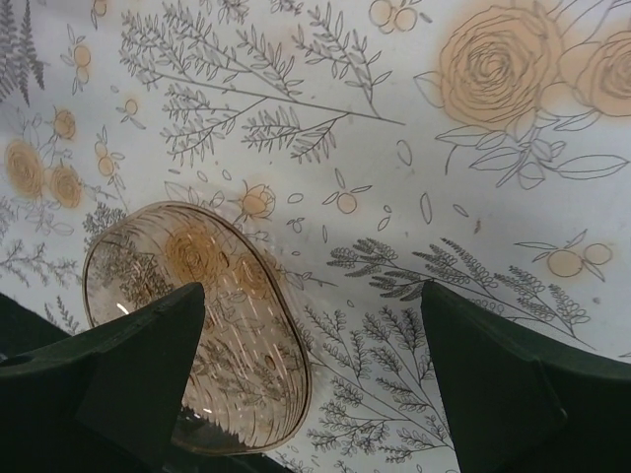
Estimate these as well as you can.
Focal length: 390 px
Q: Who's closer to the camera, point (31,304) or point (160,195)?
A: point (160,195)
Q: Q: distance between point (328,72) and point (31,304), in cm? No need to be exact.
A: 29 cm
Q: quick check: point (328,72) or point (449,349) closer to cam?
A: point (449,349)
Q: please estimate depth for point (547,425)
Give it in cm. No need to be exact.
A: 7 cm
Q: Please tell me the depth of point (240,401) as seen from the camera. Give it in cm. No need to be exact.
A: 23 cm
Q: Compute the norm of the vector from point (240,401) to point (160,195). Give it in cm. No need to be exact.
A: 13 cm
Q: Need depth of point (62,332) from the camera. Give it in cm. No need to be exact.
A: 29 cm
